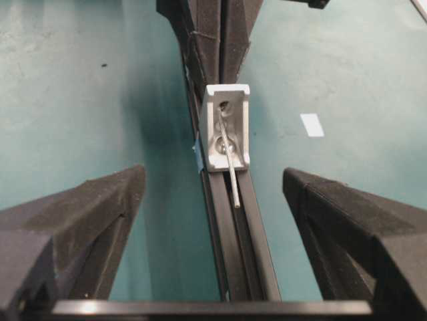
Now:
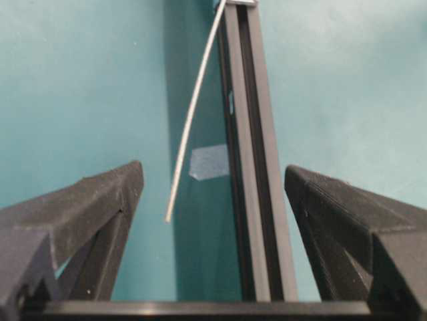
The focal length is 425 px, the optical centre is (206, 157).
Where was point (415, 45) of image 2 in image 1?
out of view
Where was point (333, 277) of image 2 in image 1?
on the gripper
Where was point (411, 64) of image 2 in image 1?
out of view
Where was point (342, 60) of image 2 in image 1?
hidden
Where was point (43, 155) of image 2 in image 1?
out of view
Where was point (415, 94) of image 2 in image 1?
out of view
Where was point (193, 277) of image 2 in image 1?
out of view
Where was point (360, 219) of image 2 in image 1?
on the gripper
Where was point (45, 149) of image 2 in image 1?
out of view
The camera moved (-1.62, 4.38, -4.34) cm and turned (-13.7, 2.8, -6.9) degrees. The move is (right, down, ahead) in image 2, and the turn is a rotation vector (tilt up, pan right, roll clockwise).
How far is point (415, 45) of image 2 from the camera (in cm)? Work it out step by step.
Match in image 1: out of view, so can't triangulate
Estimated depth: about 29.9 cm
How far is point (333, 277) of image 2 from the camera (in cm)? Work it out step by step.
Match in image 1: it moves with the camera, so can't triangulate
Estimated depth: about 11.4 cm
